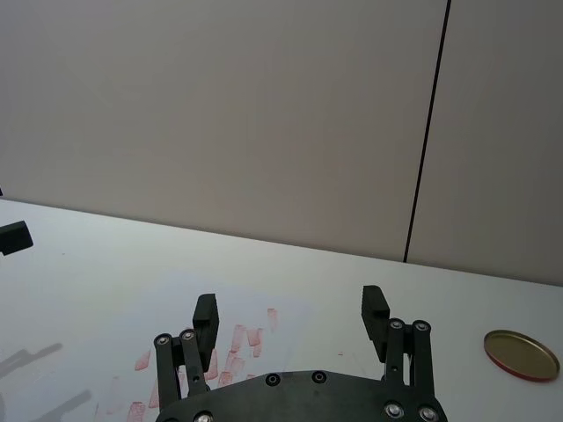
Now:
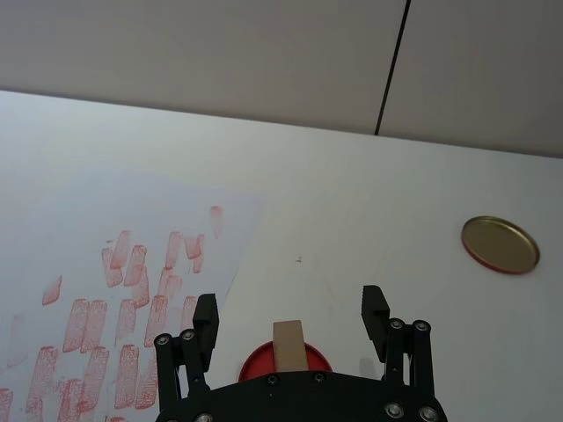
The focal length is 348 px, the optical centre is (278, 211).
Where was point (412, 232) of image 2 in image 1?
[438, 339]
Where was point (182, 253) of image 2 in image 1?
[245, 341]
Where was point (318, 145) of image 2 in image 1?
[355, 267]
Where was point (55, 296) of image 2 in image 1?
[145, 365]
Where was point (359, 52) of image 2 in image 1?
[386, 198]
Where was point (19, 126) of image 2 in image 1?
[126, 241]
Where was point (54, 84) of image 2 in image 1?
[153, 214]
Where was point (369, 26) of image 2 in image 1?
[392, 181]
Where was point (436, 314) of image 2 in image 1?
[465, 409]
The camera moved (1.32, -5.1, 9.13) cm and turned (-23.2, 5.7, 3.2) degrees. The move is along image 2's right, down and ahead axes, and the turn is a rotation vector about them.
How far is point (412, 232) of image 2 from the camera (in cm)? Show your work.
In image 1: (438, 339)
Lens distortion: small
With the camera's turn undone = (438, 339) rotated by (23.2, -5.7, -3.2) degrees = (393, 184)
Shift in y = 184 - 232 = -48 px
Pixels from centre = 184 - 211 = -27 px
Depth = (focal length * move down - pixels from centre * move ahead) / shift = (348 * (-5.1) - (-27) * 9.13) / (-48) = (-1774.8 - (-246.51)) / (-48) = -1528.29 / (-48) = 31.8 cm
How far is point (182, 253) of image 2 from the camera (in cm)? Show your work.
In image 1: (245, 341)
Lens distortion: small
With the camera's turn undone = (245, 341) rotated by (23.2, -5.7, -3.2) degrees = (216, 198)
Shift in y = 198 - 253 = -55 px
Pixels from centre = 198 - 211 = -13 px
Depth = (focal length * move down - pixels from centre * move ahead) / shift = (348 * (-5.1) - (-13) * 9.13) / (-55) = (-1774.8 - (-118.69)) / (-55) = -1656.11 / (-55) = 30.1 cm
